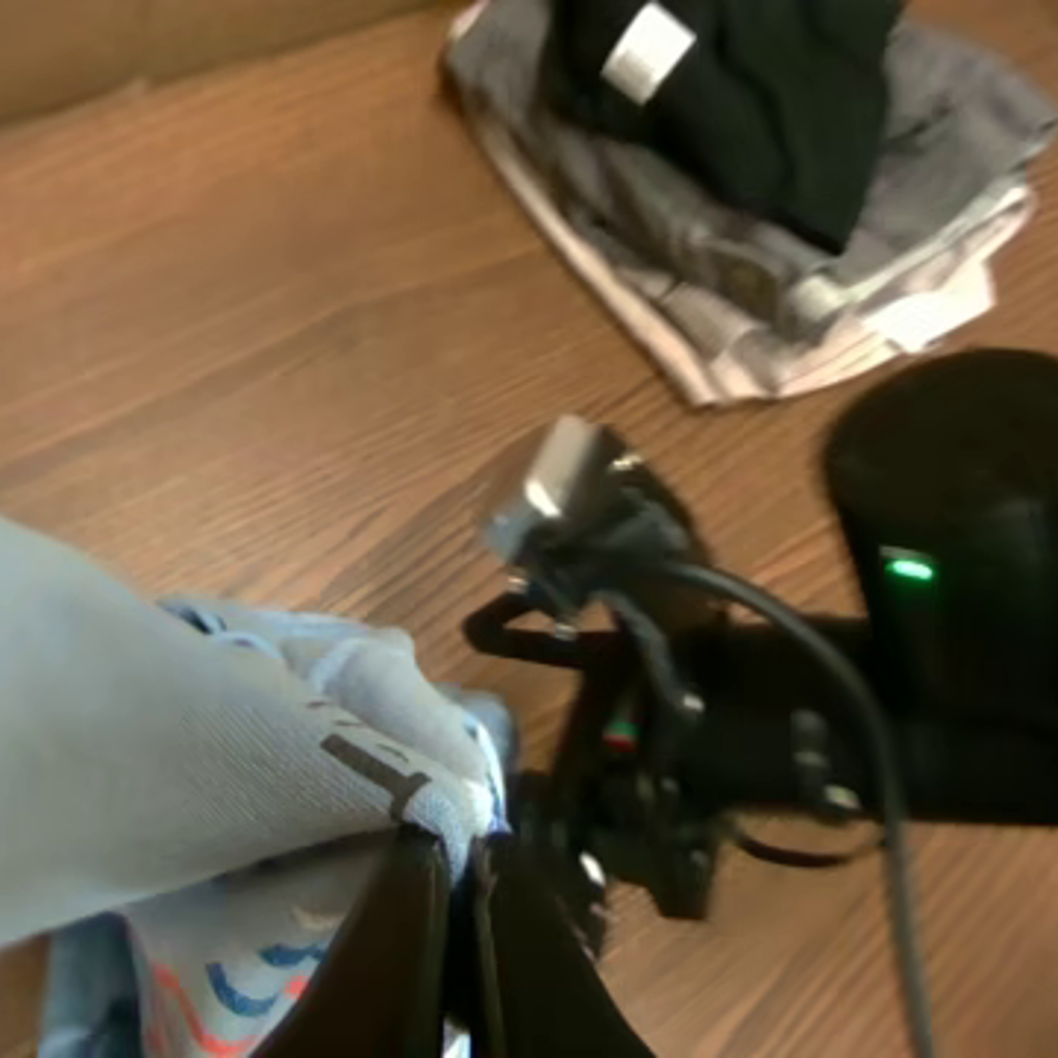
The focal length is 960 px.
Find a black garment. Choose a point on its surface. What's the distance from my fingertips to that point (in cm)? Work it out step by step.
Where the fingertips would meet: at (455, 869), depth: about 9.5 cm
Black garment: at (765, 113), depth: about 45.2 cm
Ahead = object depth - fingertip depth = 45.2 - 9.5 = 35.7 cm
Right of the fingertips: about 14.4 cm
Down from the fingertips: about -23.3 cm
Distance = sqrt(ahead^2 + right^2 + down^2) = sqrt(35.7^2 + 14.4^2 + (-23.3)^2) = 45.0 cm
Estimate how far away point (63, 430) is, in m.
0.428
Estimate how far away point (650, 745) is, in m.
0.252
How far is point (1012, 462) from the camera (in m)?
0.183
